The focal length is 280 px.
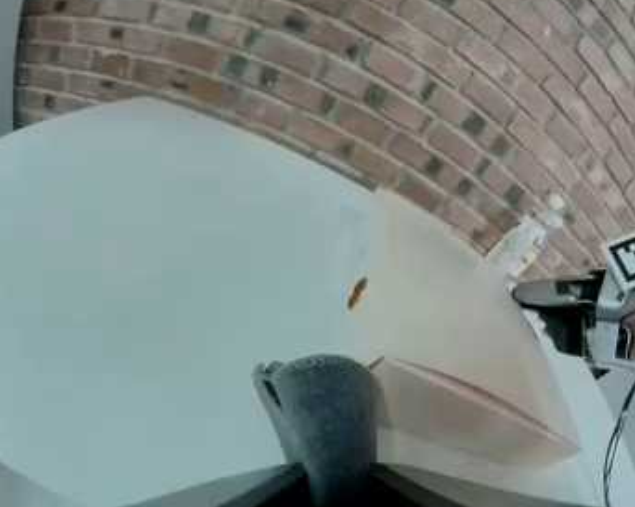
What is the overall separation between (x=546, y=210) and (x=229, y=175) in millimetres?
614

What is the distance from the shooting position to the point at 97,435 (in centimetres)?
9.2

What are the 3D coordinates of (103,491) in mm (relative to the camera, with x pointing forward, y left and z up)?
(75, 95, -93)

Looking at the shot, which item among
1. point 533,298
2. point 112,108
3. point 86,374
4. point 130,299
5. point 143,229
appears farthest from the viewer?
point 112,108

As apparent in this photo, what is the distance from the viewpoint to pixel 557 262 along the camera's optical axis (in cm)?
64.0

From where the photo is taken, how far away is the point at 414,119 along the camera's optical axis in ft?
1.77

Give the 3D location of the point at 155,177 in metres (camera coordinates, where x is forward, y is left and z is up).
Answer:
(0.314, 0.187, 0.095)

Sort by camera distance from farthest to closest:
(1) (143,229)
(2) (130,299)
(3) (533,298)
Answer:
1. (3) (533,298)
2. (1) (143,229)
3. (2) (130,299)

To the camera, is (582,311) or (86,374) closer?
(86,374)

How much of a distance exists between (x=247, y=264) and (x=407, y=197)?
0.47m

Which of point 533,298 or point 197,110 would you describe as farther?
point 197,110

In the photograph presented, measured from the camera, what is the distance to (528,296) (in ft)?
1.01

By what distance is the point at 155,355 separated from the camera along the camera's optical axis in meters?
0.14

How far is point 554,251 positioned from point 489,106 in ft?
1.39

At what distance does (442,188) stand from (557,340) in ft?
1.31

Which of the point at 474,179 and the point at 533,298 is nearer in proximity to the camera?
the point at 533,298

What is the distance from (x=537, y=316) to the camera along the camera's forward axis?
322mm

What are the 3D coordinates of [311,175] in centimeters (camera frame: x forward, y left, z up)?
(52.2, 1.2, 14.2)

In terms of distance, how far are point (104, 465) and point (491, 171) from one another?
0.73 metres

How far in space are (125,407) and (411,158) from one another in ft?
2.02

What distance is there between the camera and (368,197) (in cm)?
56.9

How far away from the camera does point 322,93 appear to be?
53.7 centimetres

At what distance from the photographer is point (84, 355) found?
12.1 centimetres
